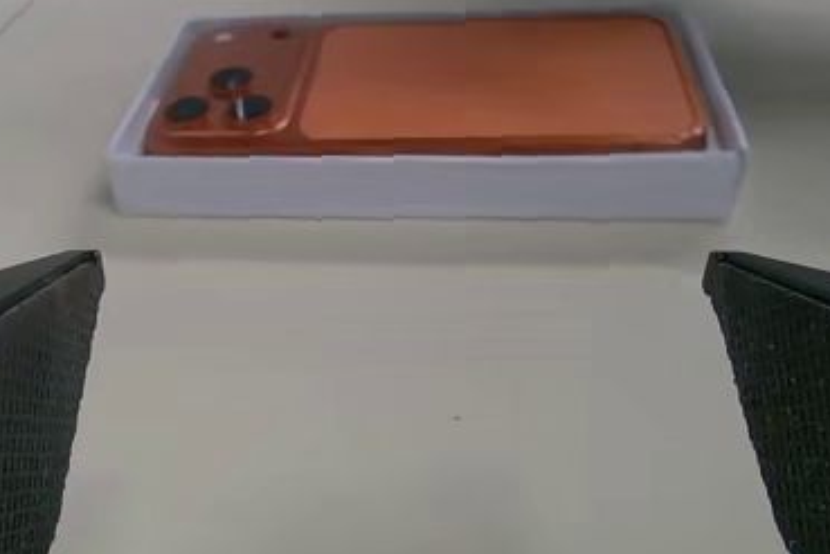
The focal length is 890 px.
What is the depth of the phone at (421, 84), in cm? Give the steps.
Real size ~ 15.8 cm
Edge pixels: (169, 84), (696, 84)
Apparent size = 696 - 169 = 527 px
Distance = focal length * real size / apparent size = 890 * 15.8 / 527 = 26.7 cm
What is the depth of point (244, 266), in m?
0.24
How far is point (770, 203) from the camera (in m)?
0.24
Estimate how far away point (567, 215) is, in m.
0.24
